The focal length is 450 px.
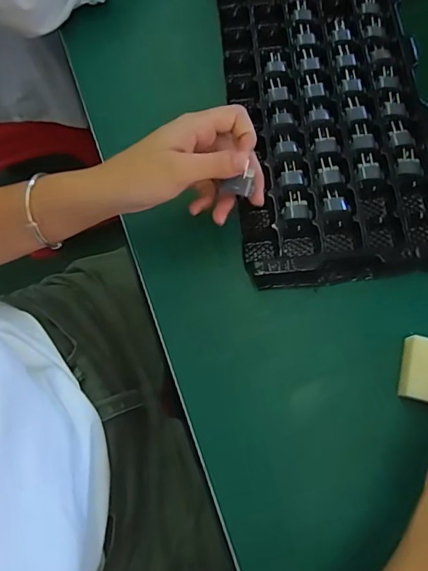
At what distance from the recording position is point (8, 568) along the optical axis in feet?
0.796

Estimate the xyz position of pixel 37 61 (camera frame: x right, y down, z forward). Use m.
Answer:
(-0.264, -0.340, 0.651)

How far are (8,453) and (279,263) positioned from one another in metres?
0.244

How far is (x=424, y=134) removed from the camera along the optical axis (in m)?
0.415

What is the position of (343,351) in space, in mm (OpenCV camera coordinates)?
(117, 57, 403)

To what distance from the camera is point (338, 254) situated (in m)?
0.388

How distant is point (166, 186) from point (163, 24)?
13.67 inches

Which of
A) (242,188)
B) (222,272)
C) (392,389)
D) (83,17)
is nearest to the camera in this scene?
(242,188)

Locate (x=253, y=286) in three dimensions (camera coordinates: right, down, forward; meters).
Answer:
(0.039, -0.001, 0.422)

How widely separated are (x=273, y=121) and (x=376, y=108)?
0.105 m

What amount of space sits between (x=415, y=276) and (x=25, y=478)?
34.4cm

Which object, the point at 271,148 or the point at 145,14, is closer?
the point at 271,148

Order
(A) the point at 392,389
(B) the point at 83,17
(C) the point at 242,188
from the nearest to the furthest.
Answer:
(C) the point at 242,188 → (A) the point at 392,389 → (B) the point at 83,17

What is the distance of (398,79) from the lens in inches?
16.90

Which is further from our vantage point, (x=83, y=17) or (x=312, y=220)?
(x=83, y=17)

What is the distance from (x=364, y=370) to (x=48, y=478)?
0.258 m

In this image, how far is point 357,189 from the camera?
1.321 feet

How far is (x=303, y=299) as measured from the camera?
16.34 inches

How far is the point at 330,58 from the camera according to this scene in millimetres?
439

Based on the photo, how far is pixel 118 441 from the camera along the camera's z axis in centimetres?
47.4

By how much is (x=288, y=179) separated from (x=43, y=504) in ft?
1.040

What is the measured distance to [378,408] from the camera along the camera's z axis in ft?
1.261

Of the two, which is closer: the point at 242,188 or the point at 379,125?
the point at 242,188
